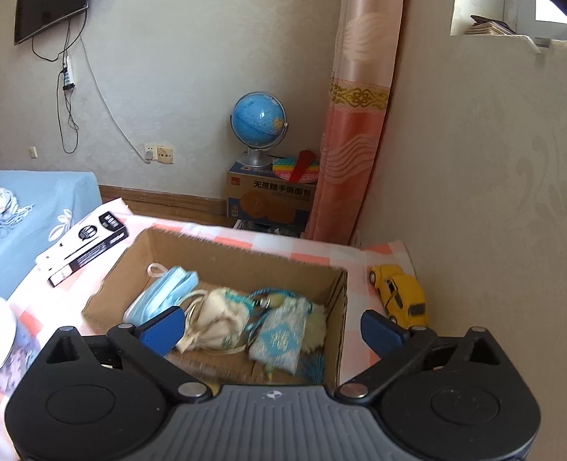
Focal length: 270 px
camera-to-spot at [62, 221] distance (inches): 24
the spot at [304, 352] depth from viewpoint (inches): 10
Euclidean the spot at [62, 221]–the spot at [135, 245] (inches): 24
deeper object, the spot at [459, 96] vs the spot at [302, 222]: spot at [302, 222]
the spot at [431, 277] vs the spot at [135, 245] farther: spot at [431, 277]
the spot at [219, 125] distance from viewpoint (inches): 43
